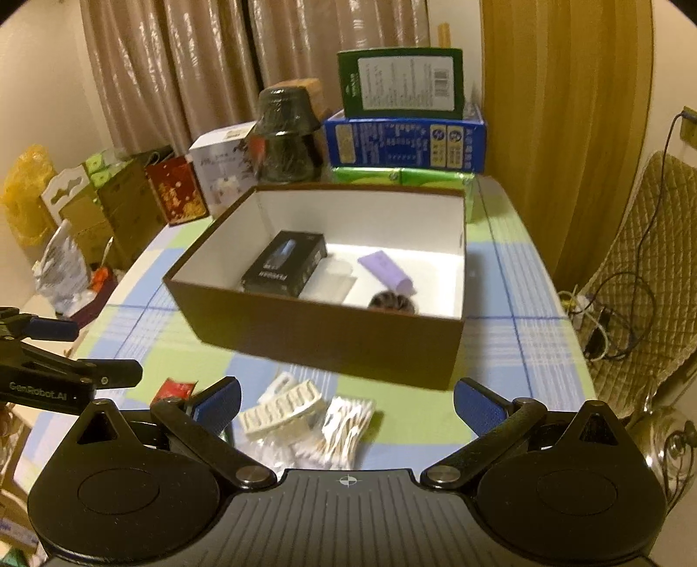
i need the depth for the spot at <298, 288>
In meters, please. 0.452 meters
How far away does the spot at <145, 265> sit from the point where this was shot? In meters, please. 0.596 meters
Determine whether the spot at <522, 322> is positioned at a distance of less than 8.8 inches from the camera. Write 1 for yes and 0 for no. 0
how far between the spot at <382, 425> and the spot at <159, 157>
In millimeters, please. 1655 millimeters
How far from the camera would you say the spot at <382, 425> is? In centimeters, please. 32.0 centimeters
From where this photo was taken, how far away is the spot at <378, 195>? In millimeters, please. 461 millimeters
